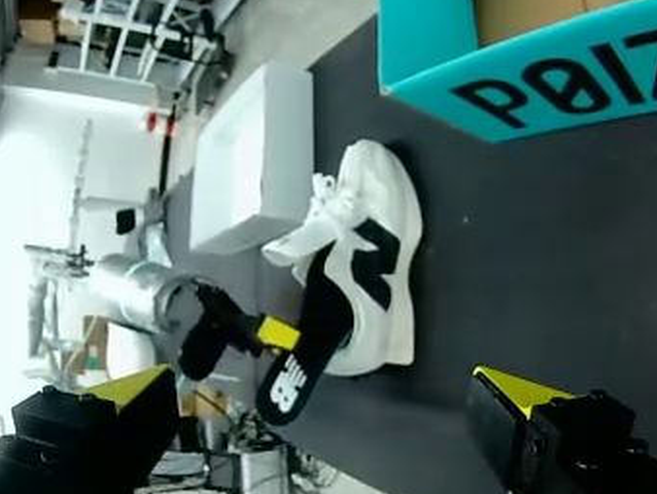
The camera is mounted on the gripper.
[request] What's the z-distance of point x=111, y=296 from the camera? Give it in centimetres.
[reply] I'd say 54.9cm.
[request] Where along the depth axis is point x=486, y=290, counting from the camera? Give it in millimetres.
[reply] 399mm from the camera.
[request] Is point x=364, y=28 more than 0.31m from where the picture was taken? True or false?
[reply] true
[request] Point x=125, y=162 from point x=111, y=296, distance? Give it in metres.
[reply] I'd say 4.556m.
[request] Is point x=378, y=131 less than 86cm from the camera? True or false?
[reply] true
